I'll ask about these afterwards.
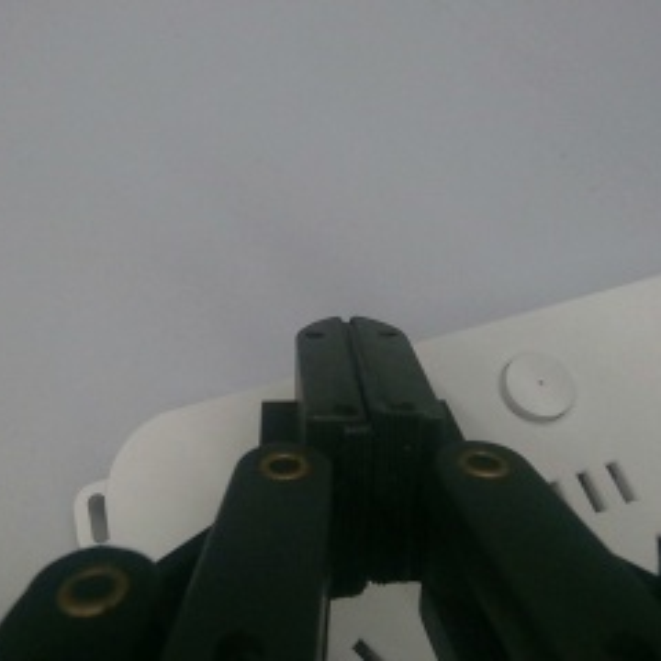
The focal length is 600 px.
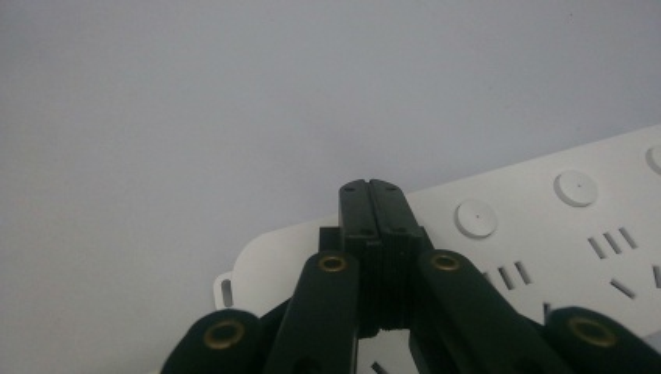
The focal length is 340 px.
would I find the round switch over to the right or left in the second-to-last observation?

right

